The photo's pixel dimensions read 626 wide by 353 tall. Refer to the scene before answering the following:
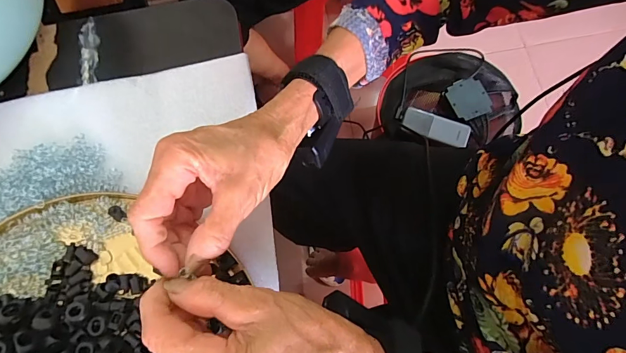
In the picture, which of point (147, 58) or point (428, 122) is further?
point (428, 122)

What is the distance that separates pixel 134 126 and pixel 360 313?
0.834 feet

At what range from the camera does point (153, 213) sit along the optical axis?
0.721 ft

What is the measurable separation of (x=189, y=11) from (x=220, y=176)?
225mm

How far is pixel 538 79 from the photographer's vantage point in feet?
3.401

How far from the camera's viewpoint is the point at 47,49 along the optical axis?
37.5 cm

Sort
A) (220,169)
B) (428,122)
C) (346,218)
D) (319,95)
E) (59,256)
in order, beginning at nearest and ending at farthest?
(220,169) → (319,95) → (59,256) → (346,218) → (428,122)

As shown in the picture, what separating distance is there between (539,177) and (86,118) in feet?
1.259

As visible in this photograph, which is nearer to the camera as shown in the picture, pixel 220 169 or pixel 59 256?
pixel 220 169

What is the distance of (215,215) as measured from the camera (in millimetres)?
225

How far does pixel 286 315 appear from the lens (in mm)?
213

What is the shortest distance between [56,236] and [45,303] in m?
0.053

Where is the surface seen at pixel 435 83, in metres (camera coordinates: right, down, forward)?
(0.252, -0.191, 0.757)

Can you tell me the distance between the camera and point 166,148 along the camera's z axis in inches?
8.72

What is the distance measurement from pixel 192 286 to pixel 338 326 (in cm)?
9.1

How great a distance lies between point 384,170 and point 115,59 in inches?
13.43

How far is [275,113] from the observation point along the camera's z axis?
0.253 m

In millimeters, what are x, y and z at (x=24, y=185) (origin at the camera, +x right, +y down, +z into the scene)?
(-245, 8, 313)

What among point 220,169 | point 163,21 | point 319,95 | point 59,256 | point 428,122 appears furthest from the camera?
point 428,122

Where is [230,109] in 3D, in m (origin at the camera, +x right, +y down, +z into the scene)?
(-0.073, -0.060, 0.328)

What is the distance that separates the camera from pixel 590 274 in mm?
235

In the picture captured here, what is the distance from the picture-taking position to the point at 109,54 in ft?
1.229
